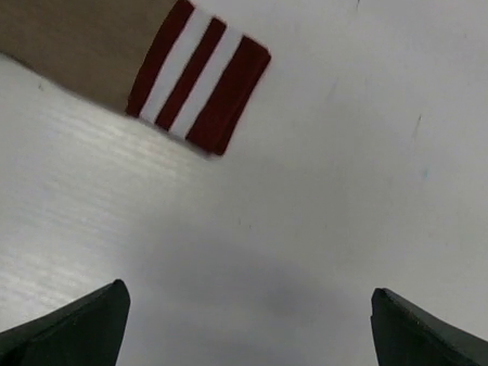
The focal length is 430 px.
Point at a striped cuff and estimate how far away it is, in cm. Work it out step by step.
Position in the image: (203, 68)
Edges: (170, 134), (224, 24)
Span in the image = √((224 − 170)² + (134 − 24)²) = 123 px
Real span ≈ 7.2 cm
Depth = focal length × real span ÷ span in the image = 430 × 7.2 ÷ 123 = 25.2 cm
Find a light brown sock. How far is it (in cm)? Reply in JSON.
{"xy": [128, 46], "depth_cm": 23.6}
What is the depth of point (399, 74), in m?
0.279
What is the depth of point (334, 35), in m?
0.267
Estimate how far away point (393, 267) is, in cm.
29.2
